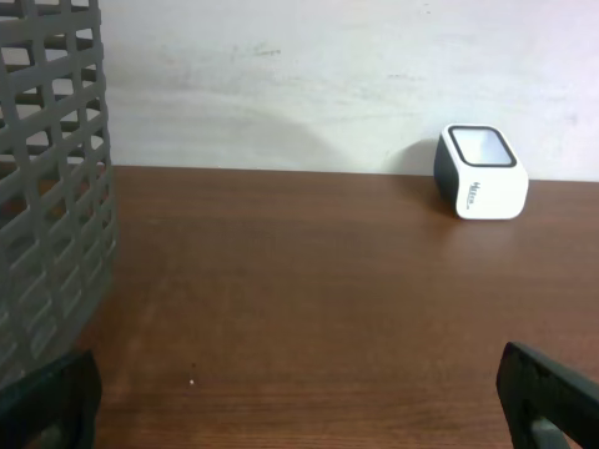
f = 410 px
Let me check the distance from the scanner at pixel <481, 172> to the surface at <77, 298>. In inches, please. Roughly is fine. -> 18 in
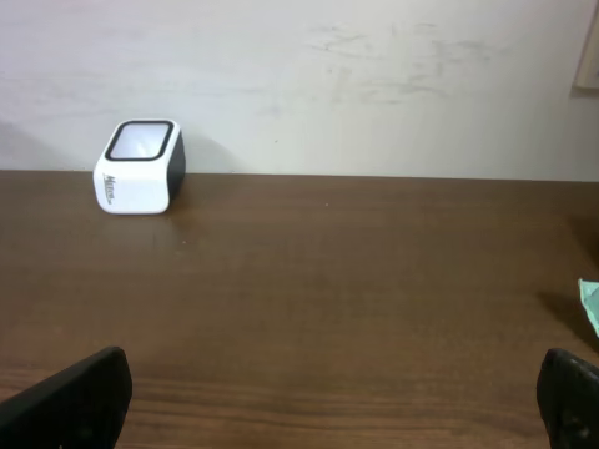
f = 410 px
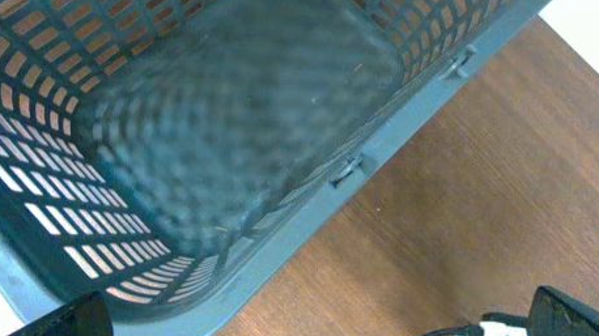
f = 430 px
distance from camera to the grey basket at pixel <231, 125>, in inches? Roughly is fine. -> 20 in
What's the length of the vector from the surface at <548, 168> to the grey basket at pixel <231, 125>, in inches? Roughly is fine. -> 17 in
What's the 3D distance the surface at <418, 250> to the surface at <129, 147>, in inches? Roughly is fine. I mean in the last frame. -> 14 in
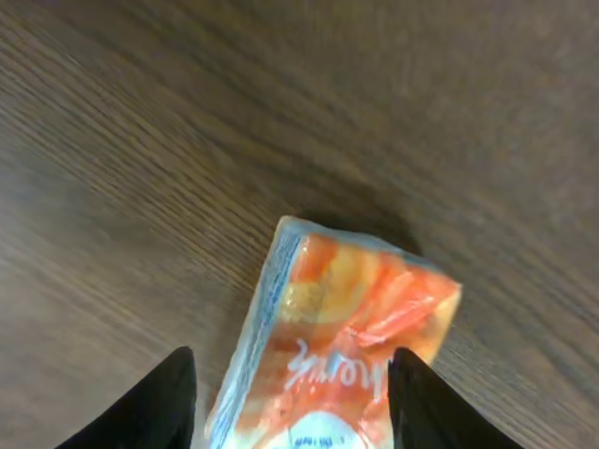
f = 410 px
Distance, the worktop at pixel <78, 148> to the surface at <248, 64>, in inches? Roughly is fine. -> 2 in
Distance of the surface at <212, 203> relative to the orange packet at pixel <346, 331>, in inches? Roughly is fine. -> 2 in
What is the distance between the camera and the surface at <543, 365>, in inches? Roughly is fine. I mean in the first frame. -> 3 in
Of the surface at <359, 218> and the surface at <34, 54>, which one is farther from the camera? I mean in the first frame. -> The surface at <359, 218>
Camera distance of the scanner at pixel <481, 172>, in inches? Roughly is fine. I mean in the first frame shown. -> 20 in
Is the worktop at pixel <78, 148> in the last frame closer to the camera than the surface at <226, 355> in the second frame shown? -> Yes
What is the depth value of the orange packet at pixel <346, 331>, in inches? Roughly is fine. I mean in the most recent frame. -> 4 in
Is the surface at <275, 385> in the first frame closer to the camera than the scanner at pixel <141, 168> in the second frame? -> Yes
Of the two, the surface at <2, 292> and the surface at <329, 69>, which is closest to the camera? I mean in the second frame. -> The surface at <2, 292>
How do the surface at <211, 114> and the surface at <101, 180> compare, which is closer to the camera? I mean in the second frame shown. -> The surface at <101, 180>
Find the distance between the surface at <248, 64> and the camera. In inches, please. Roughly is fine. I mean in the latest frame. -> 5 in
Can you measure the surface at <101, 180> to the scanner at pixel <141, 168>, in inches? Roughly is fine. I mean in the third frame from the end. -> 2 in
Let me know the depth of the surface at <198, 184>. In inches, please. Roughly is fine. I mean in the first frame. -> 23 in
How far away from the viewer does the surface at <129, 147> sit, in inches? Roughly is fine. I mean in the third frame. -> 19 in
